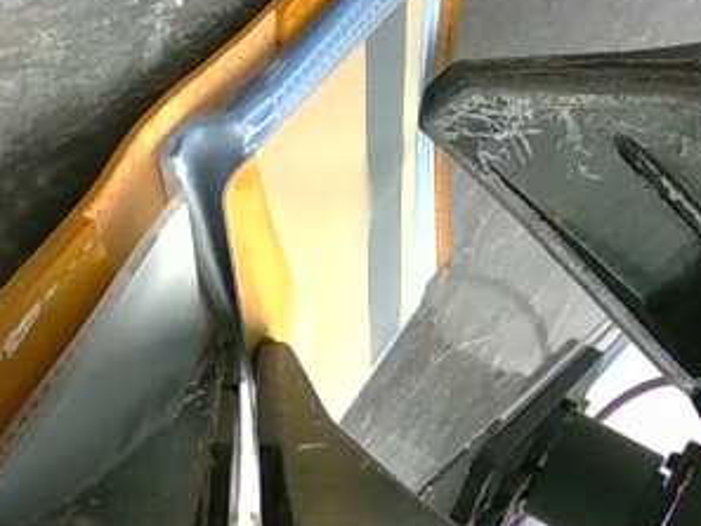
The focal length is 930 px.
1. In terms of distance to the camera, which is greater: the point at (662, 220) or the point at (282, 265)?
It would be the point at (662, 220).
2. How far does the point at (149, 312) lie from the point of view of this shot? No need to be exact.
Depth: 12 centimetres.
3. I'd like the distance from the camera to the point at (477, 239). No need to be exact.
Close to 28 centimetres.
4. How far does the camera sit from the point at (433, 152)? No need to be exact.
Approximately 19 centimetres.
